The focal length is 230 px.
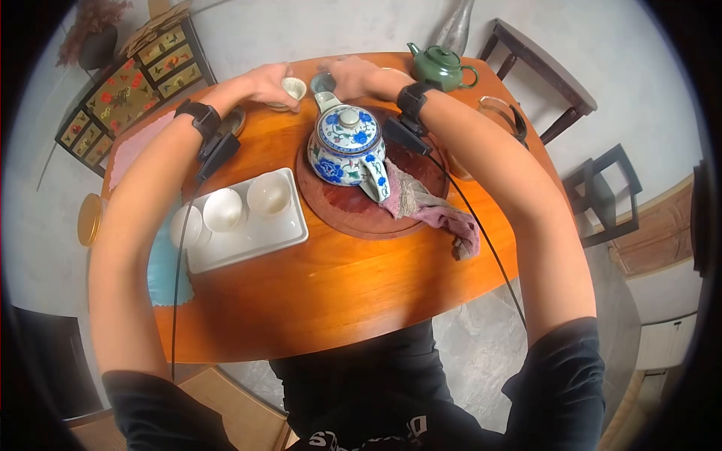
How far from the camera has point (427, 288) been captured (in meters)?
0.326

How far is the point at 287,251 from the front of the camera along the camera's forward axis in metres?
0.330

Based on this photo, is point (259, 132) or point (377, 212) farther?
point (259, 132)

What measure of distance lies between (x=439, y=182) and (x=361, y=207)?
0.451 feet

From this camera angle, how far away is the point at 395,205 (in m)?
0.323

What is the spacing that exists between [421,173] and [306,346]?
320mm

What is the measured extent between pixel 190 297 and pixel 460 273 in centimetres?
44.0

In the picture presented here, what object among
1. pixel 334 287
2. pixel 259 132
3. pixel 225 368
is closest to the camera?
pixel 334 287

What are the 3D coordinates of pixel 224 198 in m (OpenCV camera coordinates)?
(-0.184, -0.029, 0.289)

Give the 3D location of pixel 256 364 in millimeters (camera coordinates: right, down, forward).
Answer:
(-468, 690, 860)

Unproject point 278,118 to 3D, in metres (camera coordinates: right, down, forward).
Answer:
(-0.151, -0.197, 0.405)

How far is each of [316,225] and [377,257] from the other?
103 mm

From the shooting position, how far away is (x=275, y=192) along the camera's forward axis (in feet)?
1.075

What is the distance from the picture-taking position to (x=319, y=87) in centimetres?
39.9

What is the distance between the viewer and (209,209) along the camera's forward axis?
0.281 metres

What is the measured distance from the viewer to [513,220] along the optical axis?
0.640 feet

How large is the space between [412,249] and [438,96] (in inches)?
8.67

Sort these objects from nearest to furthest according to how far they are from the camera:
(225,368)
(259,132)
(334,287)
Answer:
(334,287)
(259,132)
(225,368)

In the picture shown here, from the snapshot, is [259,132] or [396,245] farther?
[259,132]

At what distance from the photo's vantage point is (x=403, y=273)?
1.086ft

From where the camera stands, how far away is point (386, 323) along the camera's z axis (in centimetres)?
30.8

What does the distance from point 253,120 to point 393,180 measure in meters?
0.303
